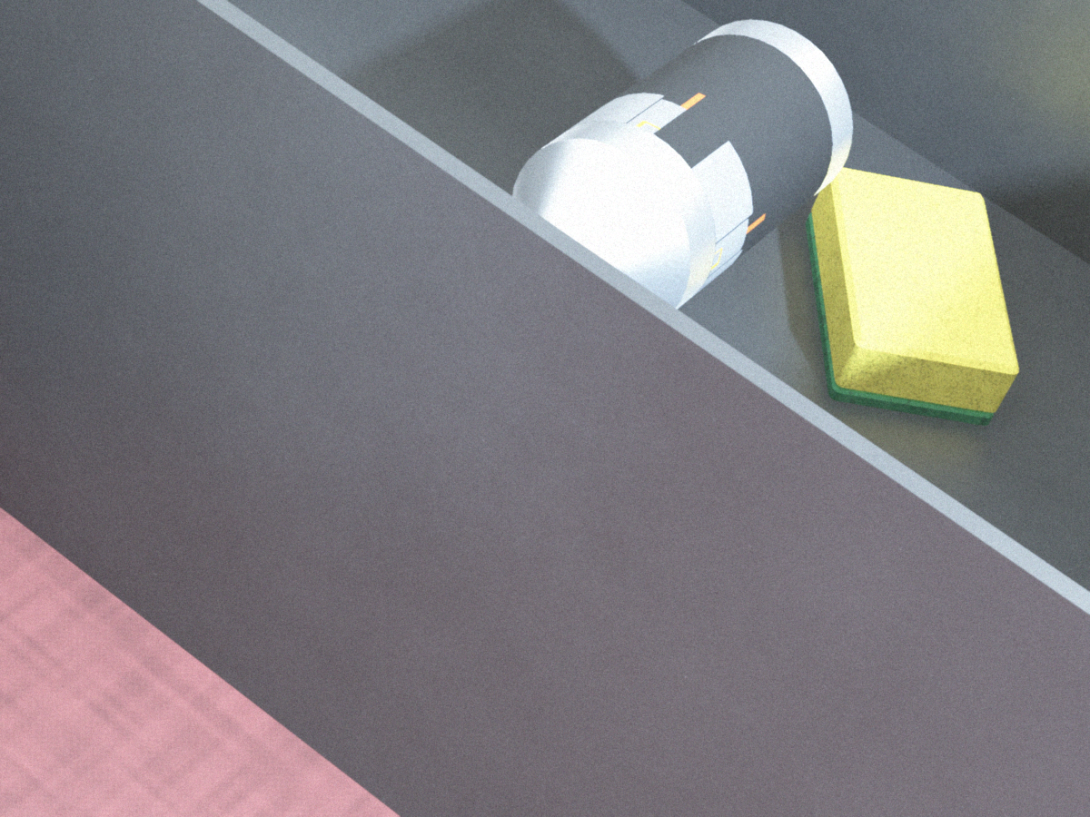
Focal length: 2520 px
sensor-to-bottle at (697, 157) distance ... 783 mm.
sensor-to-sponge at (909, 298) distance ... 889 mm.
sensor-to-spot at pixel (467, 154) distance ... 927 mm.
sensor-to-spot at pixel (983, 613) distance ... 557 mm.
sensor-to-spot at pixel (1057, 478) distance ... 891 mm.
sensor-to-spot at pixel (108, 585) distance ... 753 mm.
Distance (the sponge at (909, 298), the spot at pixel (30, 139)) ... 348 mm.
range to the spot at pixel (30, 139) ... 666 mm.
